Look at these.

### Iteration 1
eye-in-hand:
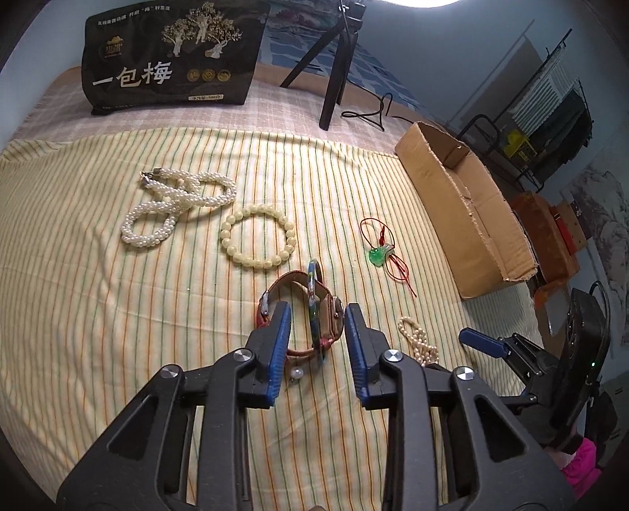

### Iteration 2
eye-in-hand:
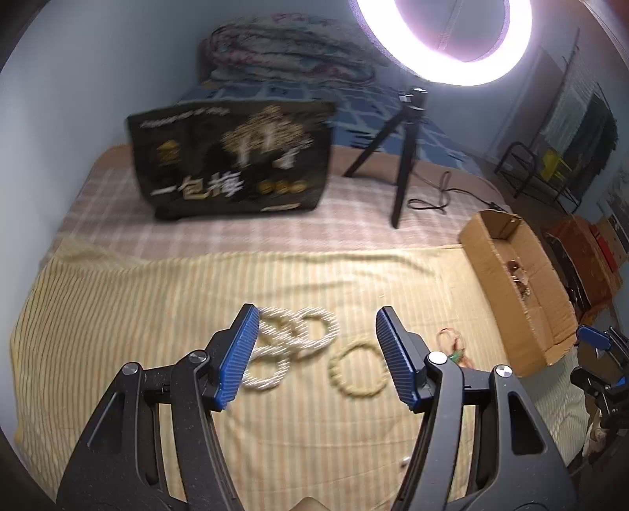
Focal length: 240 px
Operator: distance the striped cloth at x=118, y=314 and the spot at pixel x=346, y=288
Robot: roughly 0.252 m
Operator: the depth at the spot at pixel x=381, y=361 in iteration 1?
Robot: roughly 0.076 m
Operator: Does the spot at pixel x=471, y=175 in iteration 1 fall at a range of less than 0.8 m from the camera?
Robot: yes
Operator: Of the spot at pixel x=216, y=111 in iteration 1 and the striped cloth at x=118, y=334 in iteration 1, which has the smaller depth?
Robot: the striped cloth at x=118, y=334 in iteration 1
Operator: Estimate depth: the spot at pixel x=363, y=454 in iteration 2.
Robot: roughly 0.155 m
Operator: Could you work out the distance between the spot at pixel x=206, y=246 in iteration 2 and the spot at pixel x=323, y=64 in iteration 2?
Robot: roughly 0.919 m
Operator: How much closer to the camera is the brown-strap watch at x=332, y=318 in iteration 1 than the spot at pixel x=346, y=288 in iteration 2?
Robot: 0.102 m
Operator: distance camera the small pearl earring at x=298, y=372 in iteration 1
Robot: roughly 0.145 m
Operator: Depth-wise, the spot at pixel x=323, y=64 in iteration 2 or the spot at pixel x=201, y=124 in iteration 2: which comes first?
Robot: the spot at pixel x=201, y=124 in iteration 2
